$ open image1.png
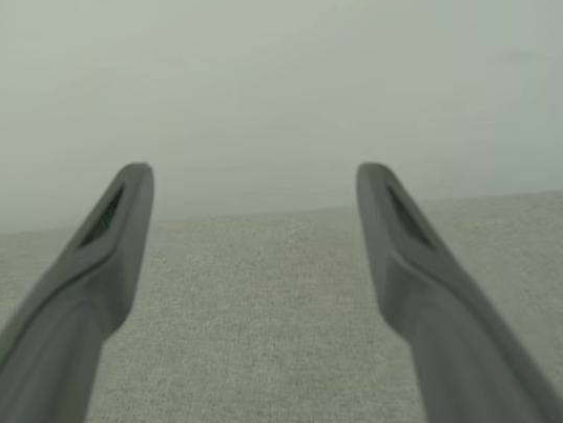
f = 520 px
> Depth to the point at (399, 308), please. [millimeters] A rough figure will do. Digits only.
87
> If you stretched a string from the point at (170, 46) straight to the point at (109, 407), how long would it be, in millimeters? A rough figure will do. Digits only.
398
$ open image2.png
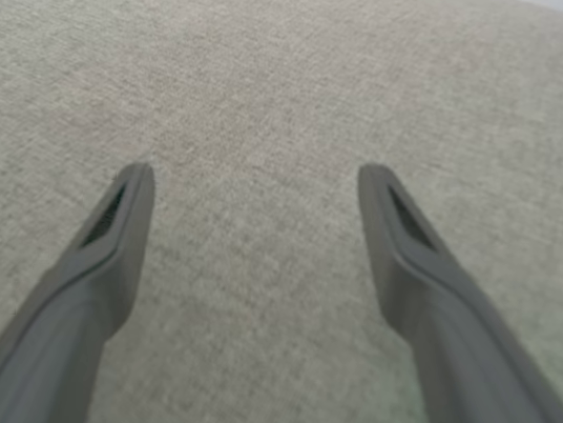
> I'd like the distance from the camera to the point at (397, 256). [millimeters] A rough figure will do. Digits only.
82
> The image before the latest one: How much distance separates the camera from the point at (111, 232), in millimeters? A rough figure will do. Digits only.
87
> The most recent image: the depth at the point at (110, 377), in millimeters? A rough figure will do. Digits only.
88
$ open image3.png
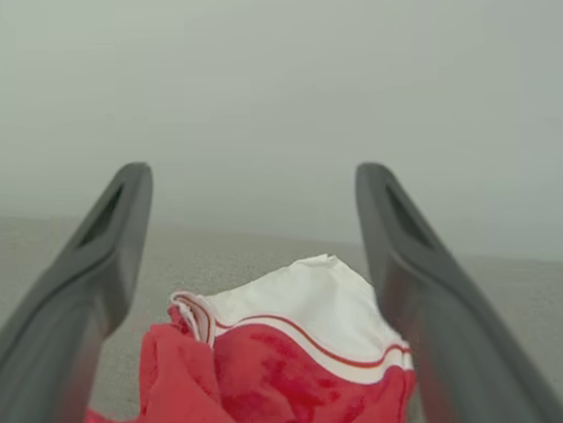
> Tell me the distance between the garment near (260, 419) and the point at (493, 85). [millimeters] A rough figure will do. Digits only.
434
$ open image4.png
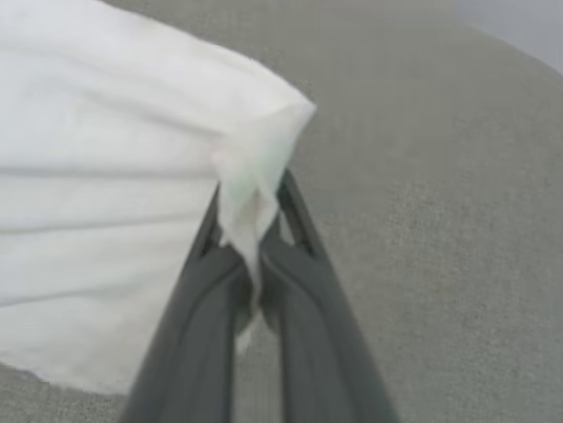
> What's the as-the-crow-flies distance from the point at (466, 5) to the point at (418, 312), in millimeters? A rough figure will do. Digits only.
374
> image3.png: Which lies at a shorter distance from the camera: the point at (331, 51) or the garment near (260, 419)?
garment near (260, 419)
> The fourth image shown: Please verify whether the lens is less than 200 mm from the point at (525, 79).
no
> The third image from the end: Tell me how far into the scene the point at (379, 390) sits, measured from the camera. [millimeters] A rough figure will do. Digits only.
90
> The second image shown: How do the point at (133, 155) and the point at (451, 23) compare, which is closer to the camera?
point at (133, 155)
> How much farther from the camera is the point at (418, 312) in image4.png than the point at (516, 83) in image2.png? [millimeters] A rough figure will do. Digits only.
150
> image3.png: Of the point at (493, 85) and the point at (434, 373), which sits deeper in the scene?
point at (493, 85)
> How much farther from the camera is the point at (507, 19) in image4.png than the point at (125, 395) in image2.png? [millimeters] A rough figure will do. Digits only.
457
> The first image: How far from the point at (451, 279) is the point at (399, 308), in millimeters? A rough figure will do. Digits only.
11
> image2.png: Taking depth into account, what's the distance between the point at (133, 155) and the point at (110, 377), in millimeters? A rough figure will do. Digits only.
56
